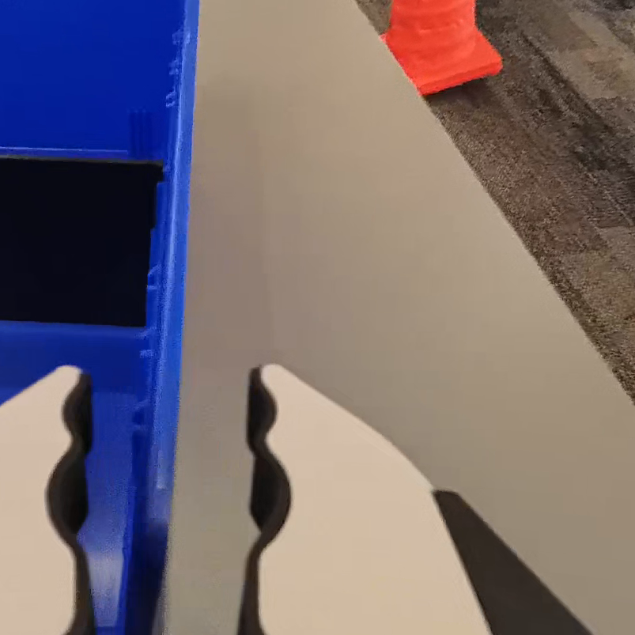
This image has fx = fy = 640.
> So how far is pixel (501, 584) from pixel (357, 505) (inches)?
0.8 inches
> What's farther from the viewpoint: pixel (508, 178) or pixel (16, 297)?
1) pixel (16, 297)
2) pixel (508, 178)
2
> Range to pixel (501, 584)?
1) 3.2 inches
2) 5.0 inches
1
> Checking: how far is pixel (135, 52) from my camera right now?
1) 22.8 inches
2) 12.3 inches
2
